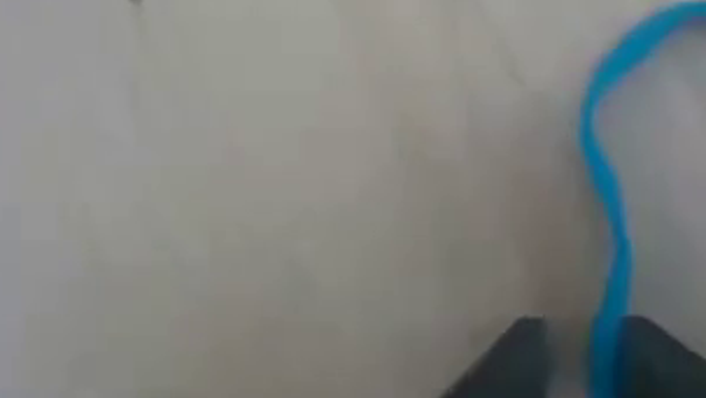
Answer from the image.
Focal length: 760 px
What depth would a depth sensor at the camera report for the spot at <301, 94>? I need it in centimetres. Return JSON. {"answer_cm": 9.5}
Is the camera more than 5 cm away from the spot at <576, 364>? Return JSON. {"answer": true}
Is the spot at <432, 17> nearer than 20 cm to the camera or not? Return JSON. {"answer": true}
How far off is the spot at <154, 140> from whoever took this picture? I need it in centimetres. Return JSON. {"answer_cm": 9.7}
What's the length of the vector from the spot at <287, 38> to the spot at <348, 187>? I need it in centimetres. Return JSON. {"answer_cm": 1.9}
